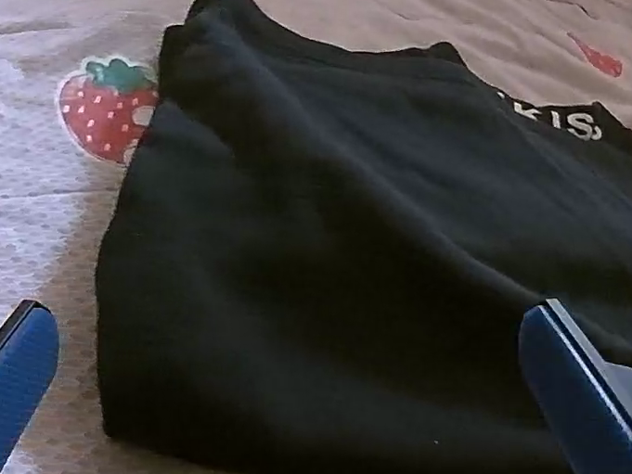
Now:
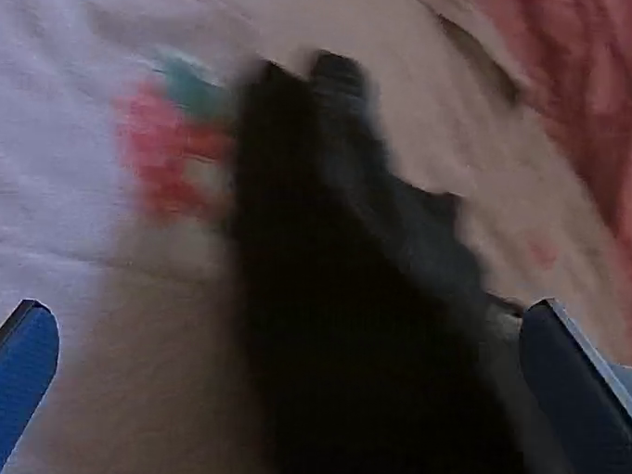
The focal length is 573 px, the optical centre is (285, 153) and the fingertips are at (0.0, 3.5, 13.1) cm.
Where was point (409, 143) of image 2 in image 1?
[374, 28]
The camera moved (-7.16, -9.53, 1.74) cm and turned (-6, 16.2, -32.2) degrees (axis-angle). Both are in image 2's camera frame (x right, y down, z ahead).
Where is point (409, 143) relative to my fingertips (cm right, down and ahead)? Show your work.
Same point in image 1: (374, 28)
Lens distortion: small
With the camera's turn undone = (374, 28) rotated by (6, -16.2, 32.2) degrees = (289, -7)
Disparity in y = -7 - 143 = -150 px
Pixels from centre = -7 - 153 = -160 px
Depth = (focal length * move down - pixels from centre * move ahead) / disparity = (573 * (-9.53) - (-160) * 1.74) / (-150) = (-5460.69 - (-278.4)) / (-150) = -5182.29 / (-150) = 34.5 cm
Right of the camera = (x - centre x) * depth / focal length = (409 - 285) * 34.5 / 573 = 7.5 cm
Down from the camera = (y - centre y) * depth / focal length = (143 - 153) * 34.5 / 573 = -0.6 cm
From the fingertips = (right, down, depth) - fingertips = (7.5, -0.6, 34.5) - (0.0, 3.5, 13.1) = (7.5, -4.1, 21.4) cm
Between the fingers? no
